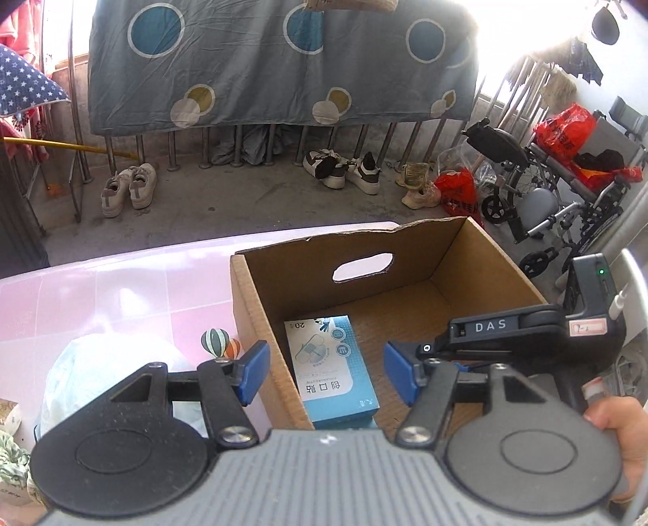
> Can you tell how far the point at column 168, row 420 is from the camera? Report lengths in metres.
It's 0.060 m away.
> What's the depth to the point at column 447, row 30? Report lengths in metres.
Close to 0.932 m.
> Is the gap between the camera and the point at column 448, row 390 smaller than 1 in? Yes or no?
no
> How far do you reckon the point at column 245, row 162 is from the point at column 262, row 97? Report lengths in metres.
0.350 m
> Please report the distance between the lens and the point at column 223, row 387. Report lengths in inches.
About 3.2 in from the camera.
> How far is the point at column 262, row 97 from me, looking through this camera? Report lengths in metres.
Maybe 1.037 m.
